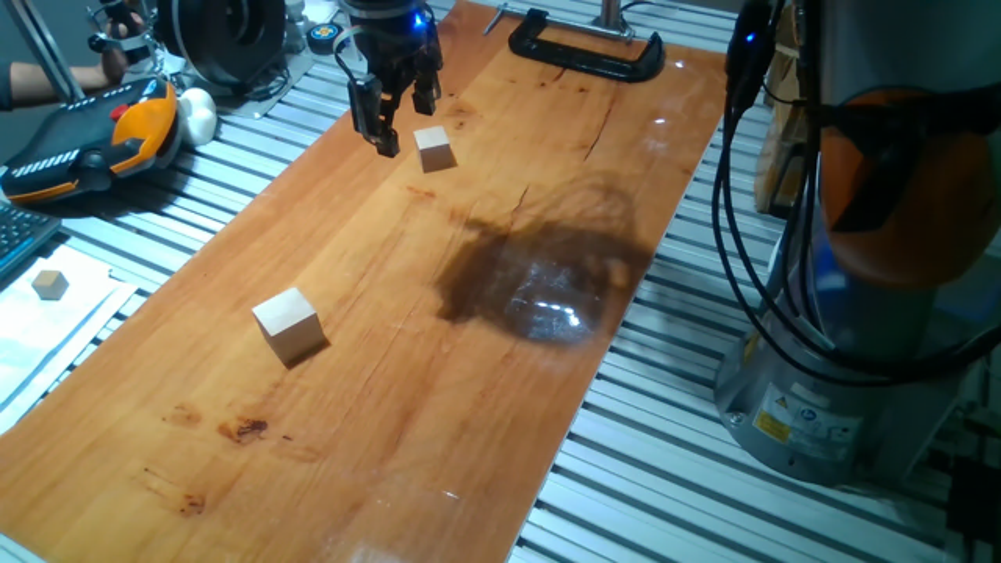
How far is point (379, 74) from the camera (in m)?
0.74
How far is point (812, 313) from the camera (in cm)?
67.4
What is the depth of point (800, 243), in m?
0.71
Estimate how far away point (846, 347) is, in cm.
65.6
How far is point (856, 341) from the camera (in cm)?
65.4
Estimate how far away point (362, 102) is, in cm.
74.9
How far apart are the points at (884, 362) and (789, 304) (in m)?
0.10
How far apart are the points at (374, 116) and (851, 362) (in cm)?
52.2
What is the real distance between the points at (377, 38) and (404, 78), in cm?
6.0
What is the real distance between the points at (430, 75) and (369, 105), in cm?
11.9
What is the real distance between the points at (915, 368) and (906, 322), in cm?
4.6
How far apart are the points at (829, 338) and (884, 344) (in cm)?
4.6
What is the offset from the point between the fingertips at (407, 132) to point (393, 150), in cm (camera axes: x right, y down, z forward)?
-1.1, 2.9, -3.7
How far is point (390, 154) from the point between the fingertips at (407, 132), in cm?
4.9
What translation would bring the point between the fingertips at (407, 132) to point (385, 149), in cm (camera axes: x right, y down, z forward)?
-1.9, 2.8, -4.4
